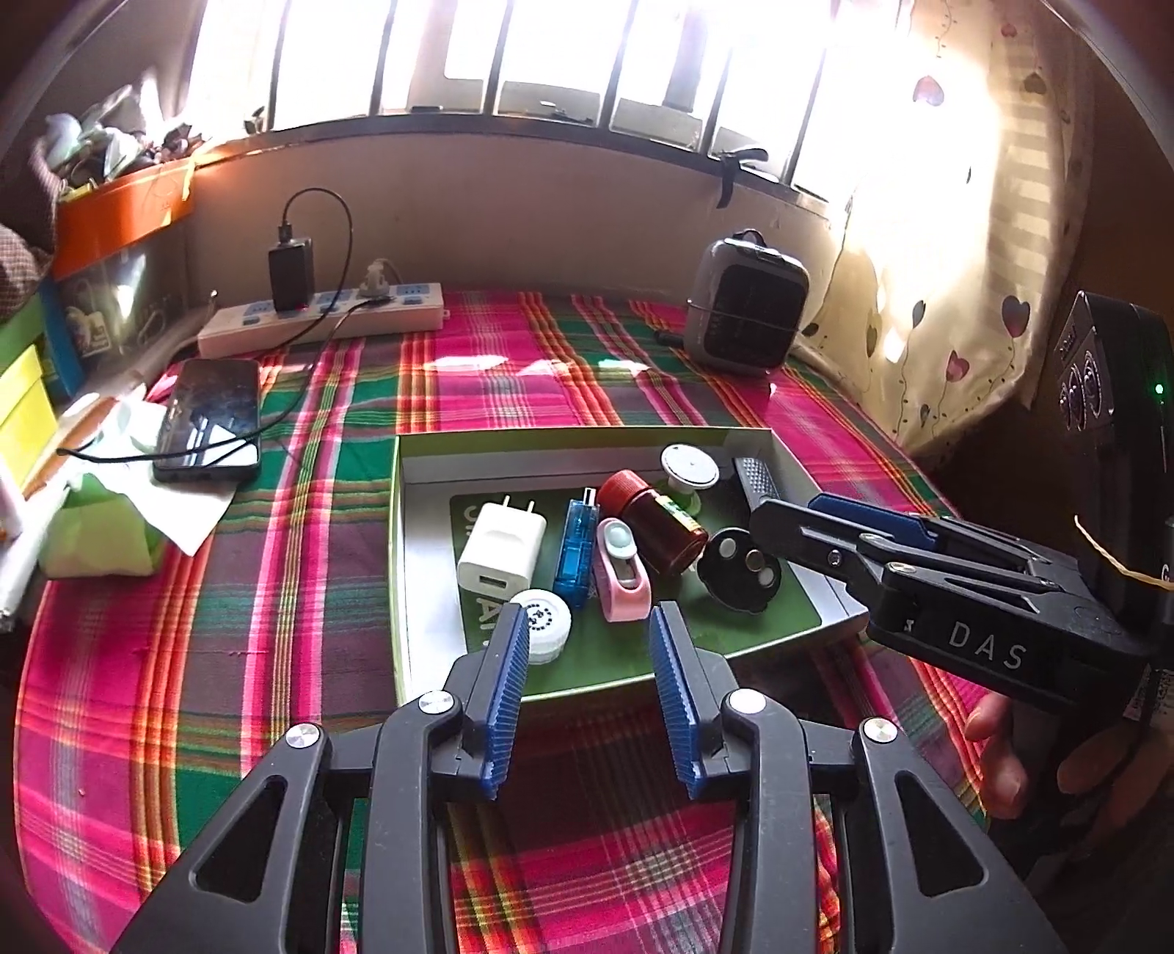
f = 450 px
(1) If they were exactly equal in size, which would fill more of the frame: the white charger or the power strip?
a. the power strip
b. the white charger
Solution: b
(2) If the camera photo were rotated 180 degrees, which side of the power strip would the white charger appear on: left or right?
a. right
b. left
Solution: b
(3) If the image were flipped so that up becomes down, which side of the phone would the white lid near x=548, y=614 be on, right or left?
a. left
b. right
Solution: b
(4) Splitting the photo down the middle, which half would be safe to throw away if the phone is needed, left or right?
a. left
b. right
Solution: b
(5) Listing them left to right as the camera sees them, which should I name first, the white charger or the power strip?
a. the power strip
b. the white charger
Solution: a
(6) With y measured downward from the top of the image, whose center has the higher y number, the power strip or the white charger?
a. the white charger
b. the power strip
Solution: a
